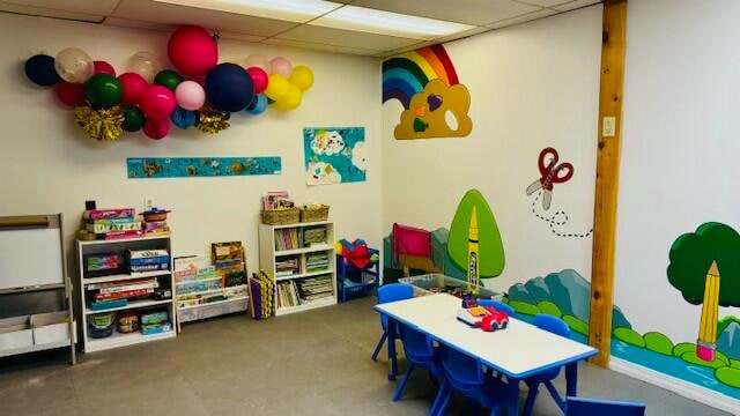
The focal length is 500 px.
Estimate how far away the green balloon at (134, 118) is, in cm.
449.2
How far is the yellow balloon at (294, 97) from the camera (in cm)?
541.8
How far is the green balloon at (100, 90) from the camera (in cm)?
413.7
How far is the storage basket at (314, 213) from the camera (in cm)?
561.3
